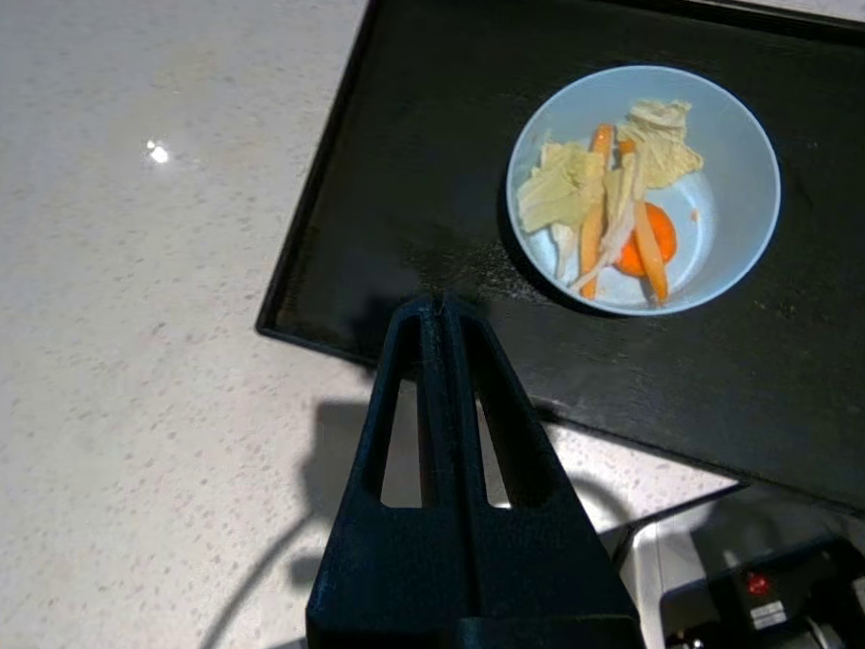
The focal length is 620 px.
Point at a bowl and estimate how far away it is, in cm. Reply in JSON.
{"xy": [729, 194], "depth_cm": 30.3}
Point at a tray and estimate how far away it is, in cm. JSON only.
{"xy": [806, 387], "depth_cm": 32.5}
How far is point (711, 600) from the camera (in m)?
0.302
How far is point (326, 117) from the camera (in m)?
0.389
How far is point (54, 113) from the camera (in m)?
0.416
